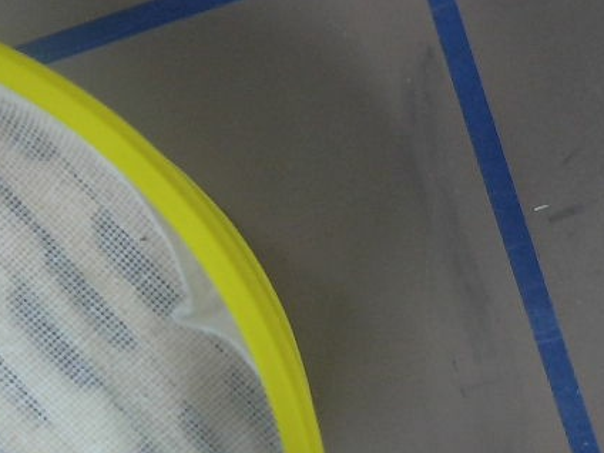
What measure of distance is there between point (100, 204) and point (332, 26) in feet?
0.412

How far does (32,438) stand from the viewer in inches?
6.47

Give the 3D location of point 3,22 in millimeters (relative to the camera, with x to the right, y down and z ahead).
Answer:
(-110, -75, 241)

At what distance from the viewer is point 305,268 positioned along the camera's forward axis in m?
0.243

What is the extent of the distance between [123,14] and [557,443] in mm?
225

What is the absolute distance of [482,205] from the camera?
24.7cm

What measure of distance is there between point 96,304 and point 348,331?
0.108m

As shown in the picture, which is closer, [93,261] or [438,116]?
[93,261]

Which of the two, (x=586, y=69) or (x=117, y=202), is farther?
(x=586, y=69)

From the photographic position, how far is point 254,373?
0.159 metres

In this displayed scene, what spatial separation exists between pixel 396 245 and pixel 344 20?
85mm

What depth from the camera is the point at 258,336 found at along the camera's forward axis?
134mm

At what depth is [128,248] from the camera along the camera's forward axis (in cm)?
16.1

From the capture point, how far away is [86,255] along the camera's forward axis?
16.2 centimetres

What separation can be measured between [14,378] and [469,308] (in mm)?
159

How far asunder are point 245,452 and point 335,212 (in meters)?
0.106

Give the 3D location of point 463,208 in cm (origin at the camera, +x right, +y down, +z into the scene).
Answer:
(5.9, -0.6, 24.7)

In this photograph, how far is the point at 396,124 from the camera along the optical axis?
247 millimetres

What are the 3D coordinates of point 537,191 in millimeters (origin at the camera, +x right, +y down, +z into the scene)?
(86, -13, 248)

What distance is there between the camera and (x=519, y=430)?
245 mm

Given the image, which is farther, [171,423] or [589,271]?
[589,271]
